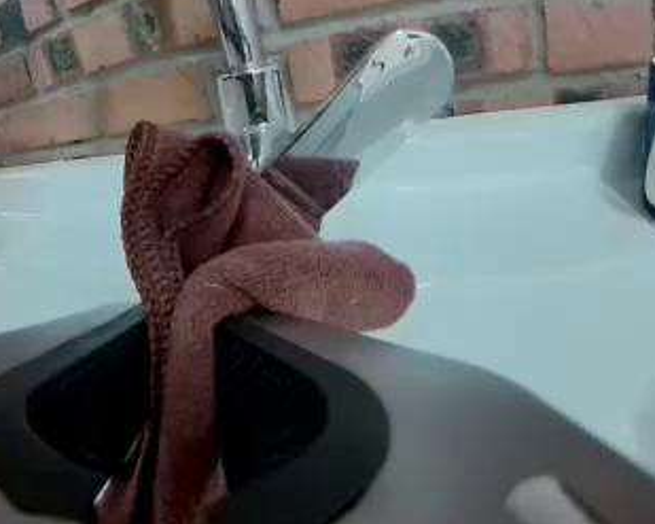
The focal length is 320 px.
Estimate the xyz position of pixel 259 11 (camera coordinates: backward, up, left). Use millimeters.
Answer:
(-174, 168, 34)

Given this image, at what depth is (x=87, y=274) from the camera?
0.222 m

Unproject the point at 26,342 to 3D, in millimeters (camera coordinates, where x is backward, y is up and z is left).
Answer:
(-59, -27, 69)

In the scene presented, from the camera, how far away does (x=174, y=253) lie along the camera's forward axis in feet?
0.318

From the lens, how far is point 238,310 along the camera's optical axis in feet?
0.338

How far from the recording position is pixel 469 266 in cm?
22.8

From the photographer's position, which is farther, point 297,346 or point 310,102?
point 310,102

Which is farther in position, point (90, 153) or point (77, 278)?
point (90, 153)

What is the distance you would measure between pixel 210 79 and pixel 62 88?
0.532 ft

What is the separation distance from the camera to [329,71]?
0.205 meters

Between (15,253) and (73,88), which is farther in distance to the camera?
(15,253)

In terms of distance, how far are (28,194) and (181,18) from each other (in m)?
0.279

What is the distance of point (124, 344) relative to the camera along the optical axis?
0.081 meters

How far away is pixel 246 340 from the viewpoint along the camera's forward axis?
3.50 inches

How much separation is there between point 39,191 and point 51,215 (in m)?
0.041

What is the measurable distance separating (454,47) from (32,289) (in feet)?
1.254

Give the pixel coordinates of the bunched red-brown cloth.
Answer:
[236,247]

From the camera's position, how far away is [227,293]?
10.1 cm
